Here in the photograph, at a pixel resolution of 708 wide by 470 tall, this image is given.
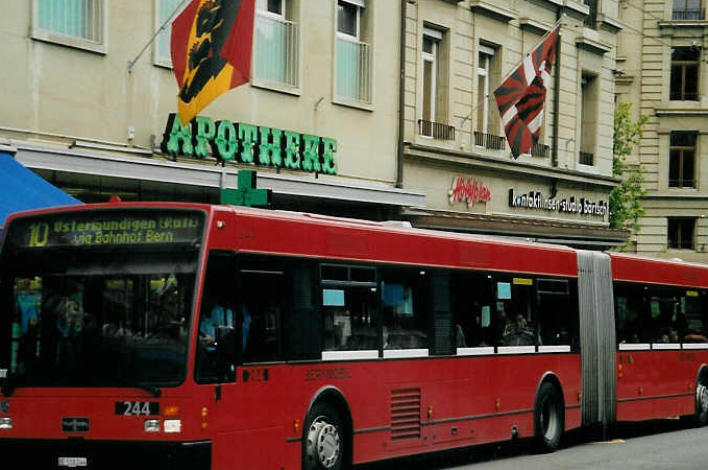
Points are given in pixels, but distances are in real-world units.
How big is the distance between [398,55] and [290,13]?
361 centimetres

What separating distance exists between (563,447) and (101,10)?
893 cm

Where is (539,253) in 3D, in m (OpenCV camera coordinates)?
(2.52, 0.25, 18.40)

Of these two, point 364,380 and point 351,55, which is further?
point 351,55

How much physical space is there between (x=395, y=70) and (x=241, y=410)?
49.9 feet

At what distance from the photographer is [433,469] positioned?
15.9m

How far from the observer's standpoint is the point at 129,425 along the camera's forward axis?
11572 millimetres

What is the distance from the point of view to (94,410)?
11.7 m

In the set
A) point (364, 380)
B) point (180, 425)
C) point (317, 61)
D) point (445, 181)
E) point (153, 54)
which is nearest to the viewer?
point (180, 425)

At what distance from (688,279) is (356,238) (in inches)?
408

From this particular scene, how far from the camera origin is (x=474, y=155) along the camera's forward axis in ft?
95.3

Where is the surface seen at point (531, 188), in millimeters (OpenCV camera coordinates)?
(4178, -1094, 31911)

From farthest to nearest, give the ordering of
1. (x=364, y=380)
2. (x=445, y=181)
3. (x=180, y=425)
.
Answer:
(x=445, y=181), (x=364, y=380), (x=180, y=425)

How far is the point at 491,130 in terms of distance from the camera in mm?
30615

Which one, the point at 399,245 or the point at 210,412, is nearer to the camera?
the point at 210,412

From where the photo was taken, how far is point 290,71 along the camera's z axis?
76.4ft

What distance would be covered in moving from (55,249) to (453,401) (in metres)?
5.54

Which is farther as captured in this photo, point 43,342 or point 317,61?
point 317,61

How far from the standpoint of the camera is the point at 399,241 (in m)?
15.0

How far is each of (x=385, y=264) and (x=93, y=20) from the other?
673 cm

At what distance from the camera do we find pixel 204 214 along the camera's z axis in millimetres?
11907

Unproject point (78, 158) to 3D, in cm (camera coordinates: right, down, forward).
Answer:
(-365, -102, 1807)

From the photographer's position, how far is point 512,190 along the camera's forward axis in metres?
31.0
